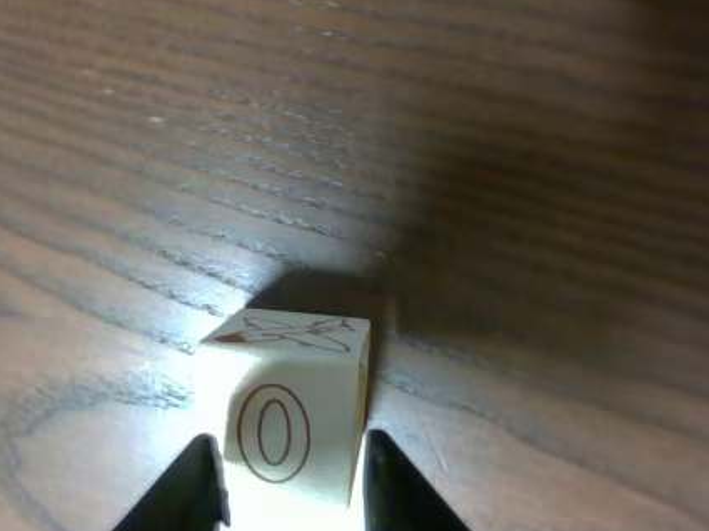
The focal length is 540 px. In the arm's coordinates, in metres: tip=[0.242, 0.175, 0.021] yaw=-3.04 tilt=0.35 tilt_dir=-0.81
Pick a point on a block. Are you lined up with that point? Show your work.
Block: pixel (282, 359)
Where the gripper would land: (285, 473)
Gap right in the picture ≈ -0.002 m
Gap up in the picture ≈ 0.020 m
Picture right, in the arm's axes = (cos(yaw), sin(yaw)) = (cos(-3.04), sin(-3.04)) = (-0.995, -0.101)
Picture up, in the arm's axes = (-sin(yaw), cos(yaw)) = (0.101, -0.995)
Move = gap right × picture right + gap up × picture up = -0.002 × (-0.995, -0.101) + 0.020 × (0.101, -0.995) = (0.004, -0.020) m
Goal = tip + move = (0.242, 0.175) + (0.004, -0.020) = (0.246, 0.155) m
Length of the move = √(0.004² + (-0.020)²) = 0.02040 m
Lined up (within 0.02 m)? 0.02040 ≥ 0.02, so no
